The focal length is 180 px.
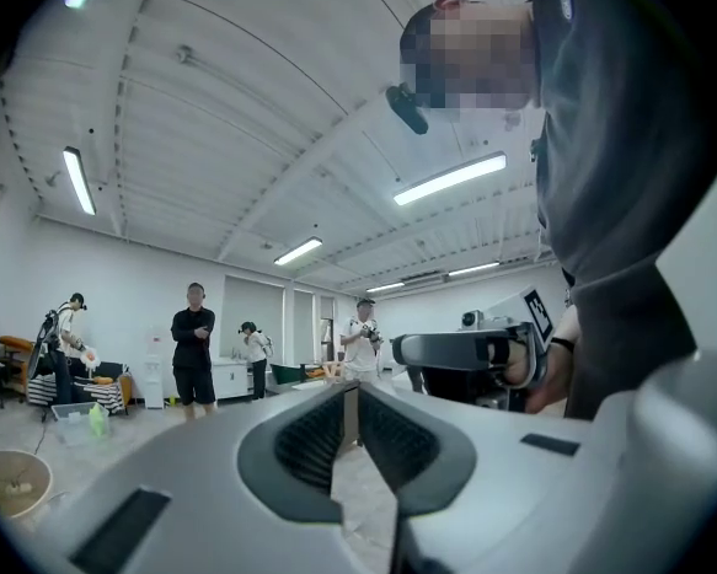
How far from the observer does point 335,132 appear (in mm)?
1316

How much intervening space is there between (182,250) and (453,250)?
5523 mm

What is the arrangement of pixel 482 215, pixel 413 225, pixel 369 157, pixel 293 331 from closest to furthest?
pixel 369 157, pixel 482 215, pixel 413 225, pixel 293 331

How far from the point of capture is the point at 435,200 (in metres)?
2.393

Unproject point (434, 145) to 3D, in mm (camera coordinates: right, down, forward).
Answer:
(775, -1423, 1547)

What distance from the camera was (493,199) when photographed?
220.1 centimetres

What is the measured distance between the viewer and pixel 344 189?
84.53 inches

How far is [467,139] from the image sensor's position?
1426 millimetres

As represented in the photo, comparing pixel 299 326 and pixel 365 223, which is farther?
pixel 299 326

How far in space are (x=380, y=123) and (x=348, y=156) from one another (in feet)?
1.534

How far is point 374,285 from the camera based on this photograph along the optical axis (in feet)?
17.448

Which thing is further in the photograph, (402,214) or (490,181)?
(402,214)

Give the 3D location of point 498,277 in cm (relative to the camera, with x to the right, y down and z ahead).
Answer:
(387.8, -29.0, 448.3)

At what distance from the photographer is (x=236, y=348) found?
3318 millimetres

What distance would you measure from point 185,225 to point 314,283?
3.503 m

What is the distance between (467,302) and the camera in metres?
4.834

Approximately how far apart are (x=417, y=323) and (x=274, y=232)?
463.5cm

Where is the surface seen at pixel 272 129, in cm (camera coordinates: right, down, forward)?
(-74.5, -140.9, 126.5)

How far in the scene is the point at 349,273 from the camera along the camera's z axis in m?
5.014

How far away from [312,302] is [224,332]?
262.6 cm

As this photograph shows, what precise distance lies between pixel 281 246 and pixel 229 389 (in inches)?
108.68

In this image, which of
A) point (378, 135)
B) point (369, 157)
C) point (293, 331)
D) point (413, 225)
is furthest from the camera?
point (293, 331)

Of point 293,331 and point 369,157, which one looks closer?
point 369,157
